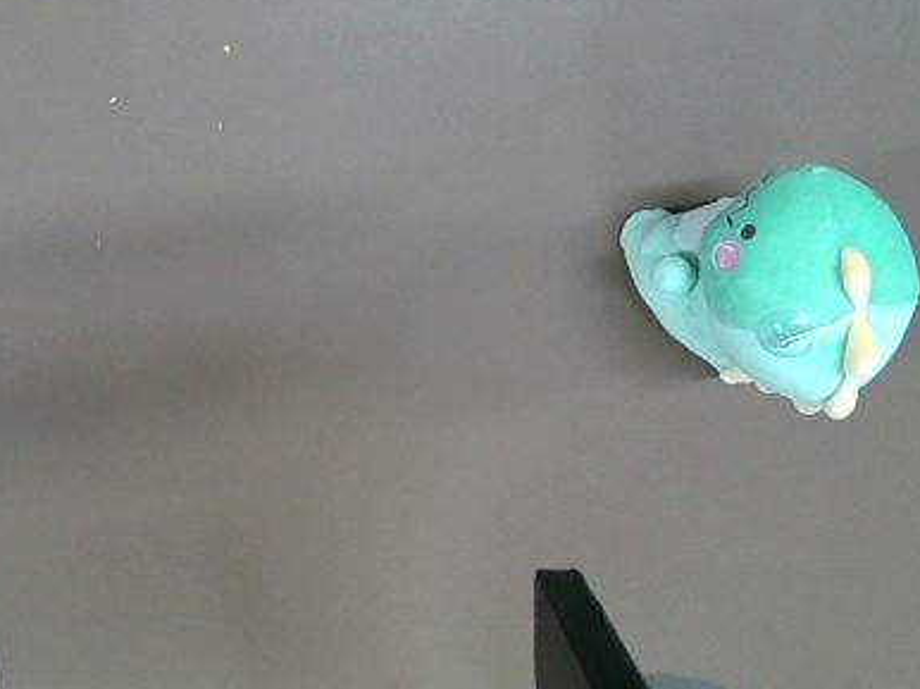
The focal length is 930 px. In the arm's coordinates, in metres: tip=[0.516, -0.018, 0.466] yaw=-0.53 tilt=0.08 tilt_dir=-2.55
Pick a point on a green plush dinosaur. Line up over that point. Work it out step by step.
Green plush dinosaur: at (780, 282)
Going straight down, the gripper lands at: (326, 212)
Offset right in the image ≈ 0.232 m
Offset up in the image ≈ -0.014 m
Image right, in the arm's axes = (cos(yaw), sin(yaw)) = (cos(-0.53), sin(-0.53)) = (0.863, -0.506)
Image up, in the arm's axes = (-sin(yaw), cos(yaw)) = (0.506, 0.863)
Move = offset right × image right + offset up × image up = 0.232 × (0.863, -0.506) + (-0.014) × (0.506, 0.863) = (0.193, -0.129) m
New position = tip + move = (0.516, -0.018) + (0.193, -0.129) = (0.709, -0.147) m
Distance to move = √(0.193² + (-0.129)²) = 0.232 m
Lined up to begin with (within 0.02 m)? 0.232 ≥ 0.02, so no
